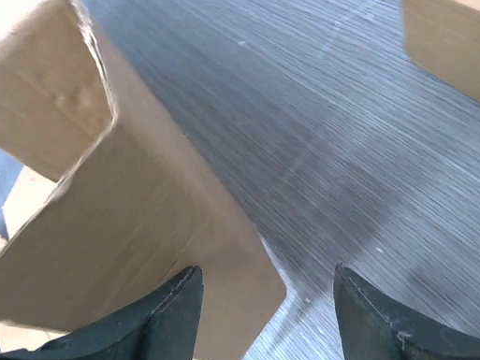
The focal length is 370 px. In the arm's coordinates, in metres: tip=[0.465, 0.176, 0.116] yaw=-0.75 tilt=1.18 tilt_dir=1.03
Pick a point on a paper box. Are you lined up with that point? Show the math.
Paper box: at (137, 211)
Spot straight below the gripper: (336, 290)
Error right in the picture ≈ -0.017 m
Error up in the picture ≈ 0.013 m
Picture right, in the arm's axes = (cos(yaw), sin(yaw)) = (cos(-0.75), sin(-0.75)) = (0.732, -0.682)
Picture up, in the arm's axes = (-sin(yaw), cos(yaw)) = (0.682, 0.732)
Move = error right × picture right + error up × picture up = -0.017 × (0.732, -0.682) + 0.013 × (0.682, 0.732) = (-0.004, 0.021) m
New position = tip + move = (0.465, 0.176) + (-0.004, 0.021) = (0.461, 0.197) m
Length of the move = √((-0.004)² + 0.021²) = 0.021 m
Lined up (within 0.02 m)? 0.021 ≥ 0.02, so no
